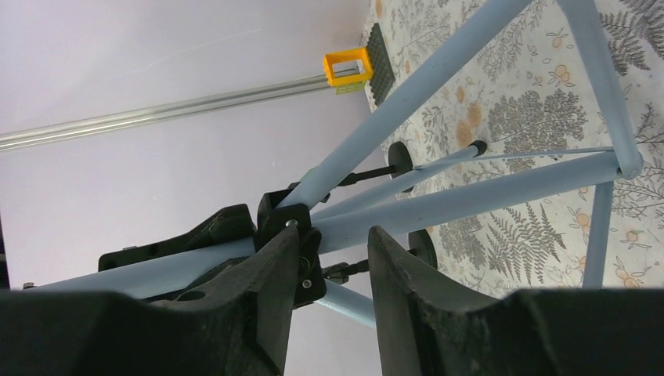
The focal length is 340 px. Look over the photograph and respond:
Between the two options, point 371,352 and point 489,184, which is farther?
point 371,352

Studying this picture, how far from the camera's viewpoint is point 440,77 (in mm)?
147

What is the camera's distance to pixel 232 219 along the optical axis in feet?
0.550

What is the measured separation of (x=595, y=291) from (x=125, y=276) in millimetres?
193

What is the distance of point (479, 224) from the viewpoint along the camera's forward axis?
0.476 meters

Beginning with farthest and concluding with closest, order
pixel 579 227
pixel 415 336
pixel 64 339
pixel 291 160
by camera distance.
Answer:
1. pixel 291 160
2. pixel 579 227
3. pixel 415 336
4. pixel 64 339

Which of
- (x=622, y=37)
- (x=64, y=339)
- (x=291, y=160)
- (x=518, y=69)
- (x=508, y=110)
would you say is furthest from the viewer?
(x=291, y=160)

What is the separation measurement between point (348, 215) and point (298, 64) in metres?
0.737

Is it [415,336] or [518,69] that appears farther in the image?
[518,69]

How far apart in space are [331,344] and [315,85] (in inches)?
25.79

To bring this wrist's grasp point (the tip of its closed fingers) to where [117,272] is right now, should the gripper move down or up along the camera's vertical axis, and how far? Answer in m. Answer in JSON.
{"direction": "down", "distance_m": 0.023}

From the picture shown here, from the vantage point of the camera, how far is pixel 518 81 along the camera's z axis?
0.339 meters

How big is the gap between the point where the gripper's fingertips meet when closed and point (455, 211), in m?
0.077

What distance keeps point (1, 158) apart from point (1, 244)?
207 mm

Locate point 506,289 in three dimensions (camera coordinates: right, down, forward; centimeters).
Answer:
(22.6, 12.9, 44.5)

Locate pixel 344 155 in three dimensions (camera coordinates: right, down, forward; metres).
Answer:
(0.004, -0.017, 0.160)

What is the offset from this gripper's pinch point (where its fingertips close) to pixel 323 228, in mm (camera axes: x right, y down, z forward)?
(-5, 0, 25)

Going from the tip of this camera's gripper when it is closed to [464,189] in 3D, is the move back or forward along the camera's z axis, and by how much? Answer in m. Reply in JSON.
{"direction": "forward", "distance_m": 0.041}

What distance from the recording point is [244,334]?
6.4cm

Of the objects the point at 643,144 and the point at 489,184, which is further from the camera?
the point at 643,144

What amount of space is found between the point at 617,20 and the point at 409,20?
35.7cm

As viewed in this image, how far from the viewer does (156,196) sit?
82.3 centimetres

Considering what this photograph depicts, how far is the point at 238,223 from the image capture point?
0.170 metres

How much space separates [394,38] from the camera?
619mm

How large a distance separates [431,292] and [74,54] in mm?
788

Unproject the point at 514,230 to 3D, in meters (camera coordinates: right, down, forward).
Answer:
(0.214, 0.046, 0.402)

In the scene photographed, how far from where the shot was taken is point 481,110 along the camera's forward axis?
0.412m
